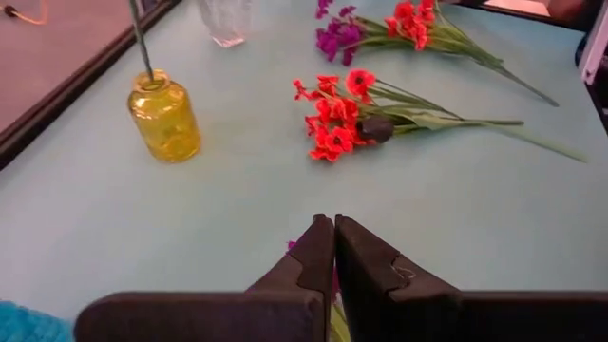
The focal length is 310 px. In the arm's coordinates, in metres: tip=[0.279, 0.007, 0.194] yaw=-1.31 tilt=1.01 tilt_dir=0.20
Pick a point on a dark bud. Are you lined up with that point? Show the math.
Dark bud: pixel (376, 127)
Where the gripper would land, going straight down: (296, 336)
Offset right in the picture ≈ 0.089 m
Offset up in the picture ≈ 0.221 m
Picture right, in the arm's axes = (cos(yaw), sin(yaw)) = (cos(-1.31), sin(-1.31)) = (0.258, -0.966)
Picture up, in the arm's axes = (-sin(yaw), cos(yaw)) = (0.966, 0.258)
Move = offset right × picture right + offset up × picture up = 0.089 × (0.258, -0.966) + 0.221 × (0.966, 0.258) = (0.236, -0.029) m
Goal = tip + move = (0.279, 0.007) + (0.236, -0.029) = (0.515, -0.022) m
Length of the move = √(0.236² + (-0.029)²) = 0.238 m
Lined up (within 0.02 m)? 0.238 ≥ 0.02, so no
